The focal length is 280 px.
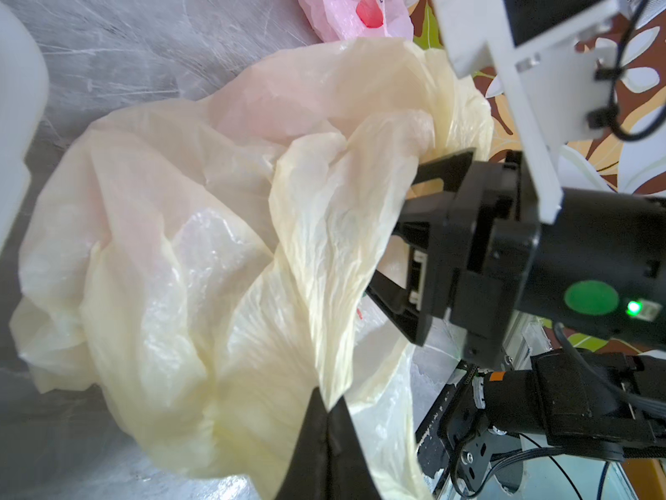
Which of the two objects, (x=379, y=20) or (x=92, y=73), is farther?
(x=379, y=20)

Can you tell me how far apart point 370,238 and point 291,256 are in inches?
1.23

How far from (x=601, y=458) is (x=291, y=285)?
14.16 inches

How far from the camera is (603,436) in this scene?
0.261m

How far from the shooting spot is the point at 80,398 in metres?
0.149

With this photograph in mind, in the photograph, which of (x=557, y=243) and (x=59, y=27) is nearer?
(x=557, y=243)

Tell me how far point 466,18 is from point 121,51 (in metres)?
0.272

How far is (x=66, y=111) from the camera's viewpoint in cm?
18.9

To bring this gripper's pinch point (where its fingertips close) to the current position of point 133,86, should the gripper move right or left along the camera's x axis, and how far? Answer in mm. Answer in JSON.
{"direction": "left", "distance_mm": 161}

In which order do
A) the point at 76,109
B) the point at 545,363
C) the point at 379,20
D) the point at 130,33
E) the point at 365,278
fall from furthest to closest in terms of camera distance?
the point at 379,20
the point at 545,363
the point at 130,33
the point at 76,109
the point at 365,278

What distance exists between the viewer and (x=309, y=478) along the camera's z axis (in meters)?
0.061

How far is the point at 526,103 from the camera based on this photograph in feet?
0.307

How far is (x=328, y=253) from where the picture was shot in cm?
10.7

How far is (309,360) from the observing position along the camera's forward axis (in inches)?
3.83

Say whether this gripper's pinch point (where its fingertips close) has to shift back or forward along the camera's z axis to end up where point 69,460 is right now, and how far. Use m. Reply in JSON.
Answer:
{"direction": "forward", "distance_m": 0.045}

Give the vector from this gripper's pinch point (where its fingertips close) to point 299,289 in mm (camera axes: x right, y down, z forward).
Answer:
(-9, -36, 4)

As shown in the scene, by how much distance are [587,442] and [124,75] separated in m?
0.514

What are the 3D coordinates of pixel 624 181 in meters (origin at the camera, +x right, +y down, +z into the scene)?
(0.450, -0.100, 0.446)

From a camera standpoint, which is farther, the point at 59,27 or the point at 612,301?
the point at 59,27

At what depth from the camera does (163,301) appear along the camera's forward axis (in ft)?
0.313

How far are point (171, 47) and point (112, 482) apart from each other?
31.8 cm

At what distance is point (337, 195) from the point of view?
11.6 cm

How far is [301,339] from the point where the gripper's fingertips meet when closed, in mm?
22

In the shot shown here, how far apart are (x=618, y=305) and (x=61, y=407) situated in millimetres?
258

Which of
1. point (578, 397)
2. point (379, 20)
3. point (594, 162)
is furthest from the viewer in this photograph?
point (594, 162)

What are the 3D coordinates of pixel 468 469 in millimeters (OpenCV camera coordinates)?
(144, 219, 305)

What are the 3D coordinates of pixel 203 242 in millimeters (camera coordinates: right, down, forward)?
(-47, -2, 99)
